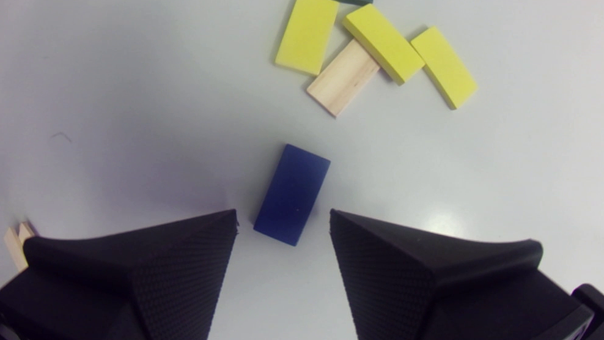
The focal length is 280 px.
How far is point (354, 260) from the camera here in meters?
0.10

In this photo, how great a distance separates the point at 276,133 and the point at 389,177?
57 millimetres

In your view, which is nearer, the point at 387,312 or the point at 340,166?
the point at 387,312

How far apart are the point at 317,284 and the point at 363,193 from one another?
5.0 centimetres

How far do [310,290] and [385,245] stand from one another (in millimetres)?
69

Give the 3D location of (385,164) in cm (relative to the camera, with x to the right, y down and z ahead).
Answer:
(3.9, -0.2, 12.9)

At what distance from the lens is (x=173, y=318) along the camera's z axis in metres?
0.07

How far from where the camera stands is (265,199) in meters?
0.12

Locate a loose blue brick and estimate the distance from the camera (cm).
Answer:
[291,194], 12.3 cm

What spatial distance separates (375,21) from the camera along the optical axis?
11.7 centimetres

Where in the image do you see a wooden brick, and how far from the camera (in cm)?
[342, 79], 12.2 cm

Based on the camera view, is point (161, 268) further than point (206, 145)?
No

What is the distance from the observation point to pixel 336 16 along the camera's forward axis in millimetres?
124

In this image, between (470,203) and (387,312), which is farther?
(470,203)

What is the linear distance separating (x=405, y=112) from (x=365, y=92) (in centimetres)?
2.2

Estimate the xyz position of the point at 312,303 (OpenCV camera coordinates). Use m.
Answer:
(0.006, 0.068, 0.131)

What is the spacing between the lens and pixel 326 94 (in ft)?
0.40

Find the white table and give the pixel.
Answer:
(120, 90)

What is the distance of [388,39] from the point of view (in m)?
0.12

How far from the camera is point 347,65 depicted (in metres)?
0.12
